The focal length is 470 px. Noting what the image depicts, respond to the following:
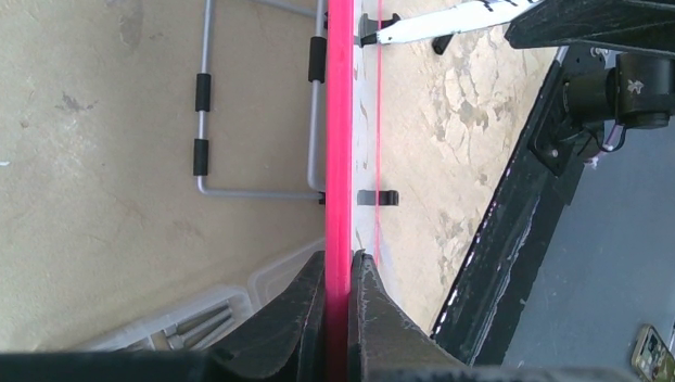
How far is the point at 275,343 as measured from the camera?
0.260ft

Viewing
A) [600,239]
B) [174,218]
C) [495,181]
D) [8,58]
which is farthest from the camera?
[600,239]

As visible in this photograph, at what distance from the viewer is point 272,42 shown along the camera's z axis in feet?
1.22

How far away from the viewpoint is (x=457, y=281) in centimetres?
49.0

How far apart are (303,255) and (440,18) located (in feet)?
0.87

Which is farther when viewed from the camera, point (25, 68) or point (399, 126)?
point (399, 126)

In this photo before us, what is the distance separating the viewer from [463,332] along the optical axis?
1.608ft

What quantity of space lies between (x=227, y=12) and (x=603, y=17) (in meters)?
0.28

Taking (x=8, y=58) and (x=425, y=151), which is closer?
(x=8, y=58)

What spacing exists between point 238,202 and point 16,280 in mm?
143

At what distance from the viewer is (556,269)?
0.58m

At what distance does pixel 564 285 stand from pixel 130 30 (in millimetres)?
560

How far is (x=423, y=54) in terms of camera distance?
460mm

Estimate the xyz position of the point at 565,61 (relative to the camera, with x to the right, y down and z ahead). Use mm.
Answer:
(297, -168, 582)

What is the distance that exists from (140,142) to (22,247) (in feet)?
0.31

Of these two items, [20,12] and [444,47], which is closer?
[20,12]

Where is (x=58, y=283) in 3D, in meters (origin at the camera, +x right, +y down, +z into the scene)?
(-0.173, 0.058, 0.300)

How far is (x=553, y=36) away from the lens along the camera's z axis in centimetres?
16.3

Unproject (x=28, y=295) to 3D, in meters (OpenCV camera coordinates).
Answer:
(-0.186, 0.063, 0.292)

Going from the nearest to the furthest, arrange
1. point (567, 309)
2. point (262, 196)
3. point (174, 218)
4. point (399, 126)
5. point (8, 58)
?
point (8, 58) → point (174, 218) → point (262, 196) → point (399, 126) → point (567, 309)

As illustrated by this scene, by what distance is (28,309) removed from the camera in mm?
292

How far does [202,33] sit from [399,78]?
0.19 meters

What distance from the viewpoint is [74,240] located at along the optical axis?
0.997ft
